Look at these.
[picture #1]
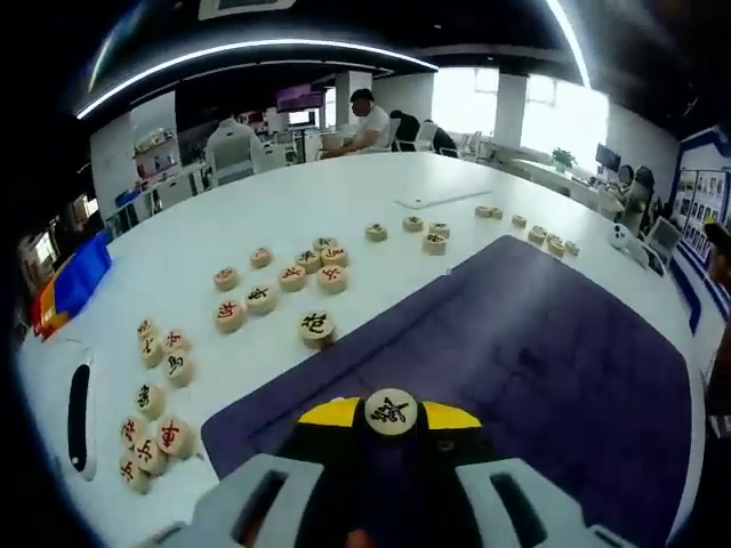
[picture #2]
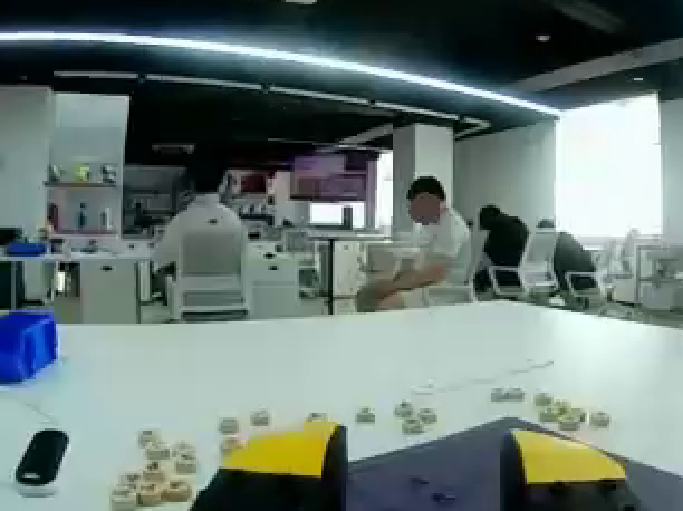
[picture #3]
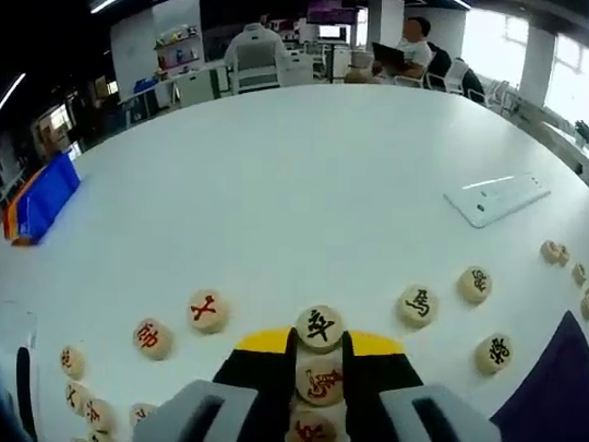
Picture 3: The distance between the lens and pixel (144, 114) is two hundred eighty centimetres.
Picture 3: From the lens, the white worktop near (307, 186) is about twenty-three centimetres away.
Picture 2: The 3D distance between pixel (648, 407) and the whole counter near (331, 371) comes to fifty-one centimetres.
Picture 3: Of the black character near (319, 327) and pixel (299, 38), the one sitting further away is pixel (299, 38).
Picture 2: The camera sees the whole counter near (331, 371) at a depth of seventy-eight centimetres.
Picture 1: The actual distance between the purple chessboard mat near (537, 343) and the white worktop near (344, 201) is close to thirty-five centimetres.
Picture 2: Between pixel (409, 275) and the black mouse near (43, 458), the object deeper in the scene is pixel (409, 275).
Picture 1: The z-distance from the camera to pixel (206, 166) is one hundred seventy-three centimetres.
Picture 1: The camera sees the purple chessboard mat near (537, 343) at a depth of sixteen centimetres.
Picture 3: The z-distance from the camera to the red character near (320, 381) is nine centimetres.
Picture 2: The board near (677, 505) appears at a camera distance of thirty centimetres.
